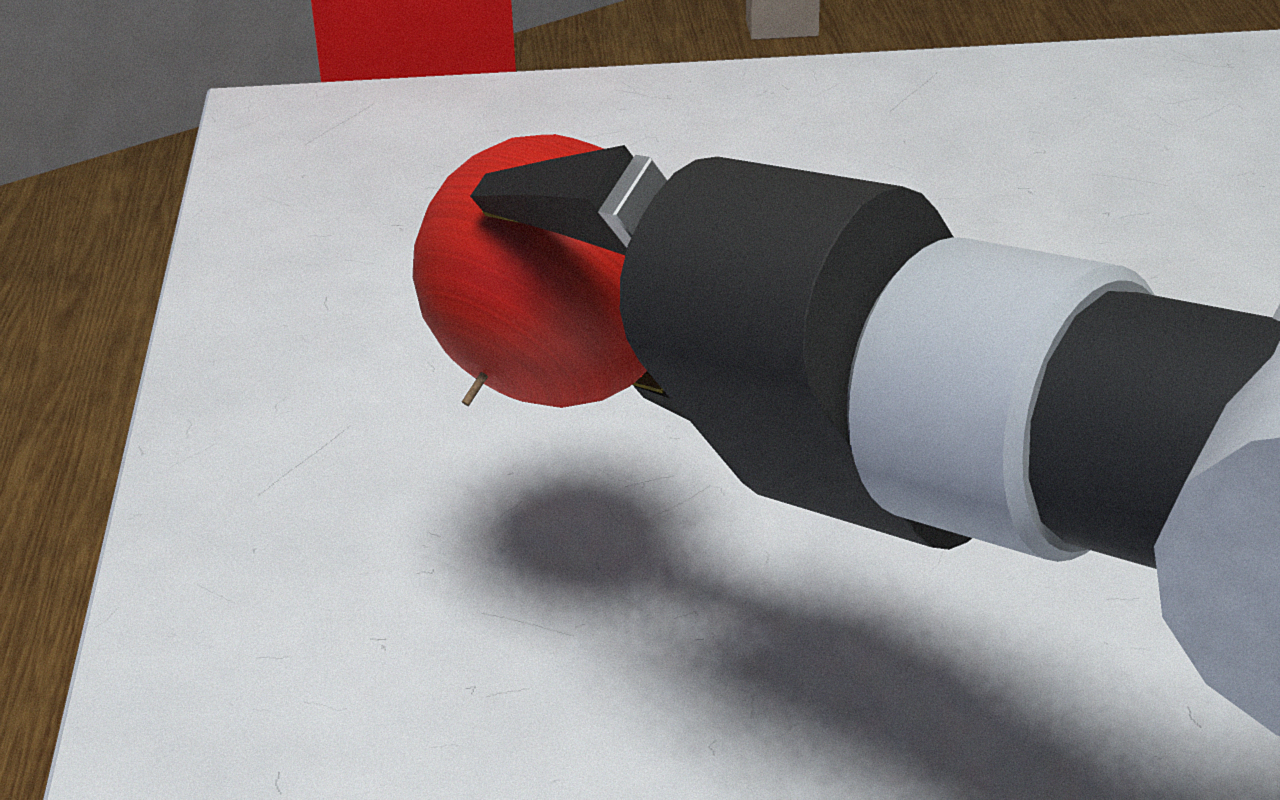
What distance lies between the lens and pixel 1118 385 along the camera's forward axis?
43.1cm

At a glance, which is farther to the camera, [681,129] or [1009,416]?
[681,129]

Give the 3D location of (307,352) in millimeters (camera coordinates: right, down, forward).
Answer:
(-129, -18, 794)

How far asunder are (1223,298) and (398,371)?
1.072ft

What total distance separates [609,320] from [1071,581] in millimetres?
202

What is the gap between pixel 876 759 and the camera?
1.970 ft

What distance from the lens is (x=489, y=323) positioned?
55.7 centimetres

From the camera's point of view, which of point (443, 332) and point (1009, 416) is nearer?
point (1009, 416)

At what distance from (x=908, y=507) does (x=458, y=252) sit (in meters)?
0.15

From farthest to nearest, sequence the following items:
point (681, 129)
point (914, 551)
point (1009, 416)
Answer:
point (681, 129) → point (914, 551) → point (1009, 416)

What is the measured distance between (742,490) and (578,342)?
171 millimetres

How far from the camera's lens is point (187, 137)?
2.96 m

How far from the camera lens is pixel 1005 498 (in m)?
0.45

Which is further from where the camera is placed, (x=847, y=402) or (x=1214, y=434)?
(x=847, y=402)

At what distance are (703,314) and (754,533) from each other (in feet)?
0.73

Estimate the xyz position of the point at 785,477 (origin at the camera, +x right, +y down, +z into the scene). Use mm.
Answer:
(37, 20, 523)

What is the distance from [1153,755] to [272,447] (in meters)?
0.33

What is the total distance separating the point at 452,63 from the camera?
1.08 metres

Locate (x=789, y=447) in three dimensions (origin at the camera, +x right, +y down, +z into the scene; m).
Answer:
(0.037, 0.012, 0.502)

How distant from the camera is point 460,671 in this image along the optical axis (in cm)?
63.7

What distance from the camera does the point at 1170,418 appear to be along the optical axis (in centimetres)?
42.2

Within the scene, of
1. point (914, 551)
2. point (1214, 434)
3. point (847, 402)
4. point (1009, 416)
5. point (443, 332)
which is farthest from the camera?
point (914, 551)

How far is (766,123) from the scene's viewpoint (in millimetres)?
949
